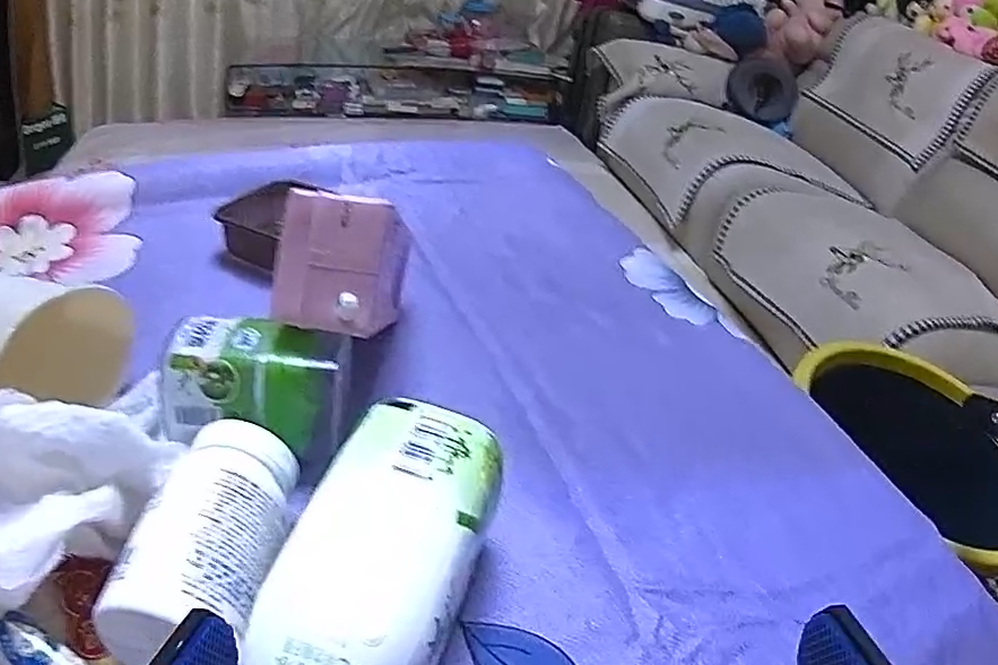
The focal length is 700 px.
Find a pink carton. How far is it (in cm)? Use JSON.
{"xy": [335, 260], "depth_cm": 23.5}
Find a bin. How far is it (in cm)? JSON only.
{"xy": [928, 452], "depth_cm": 52.4}
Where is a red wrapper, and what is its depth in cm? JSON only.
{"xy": [74, 587], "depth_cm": 19.2}
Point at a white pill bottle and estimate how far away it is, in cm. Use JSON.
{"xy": [200, 538], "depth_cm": 18.3}
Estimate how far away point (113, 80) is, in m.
2.217
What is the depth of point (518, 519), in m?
0.268
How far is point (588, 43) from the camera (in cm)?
227.5
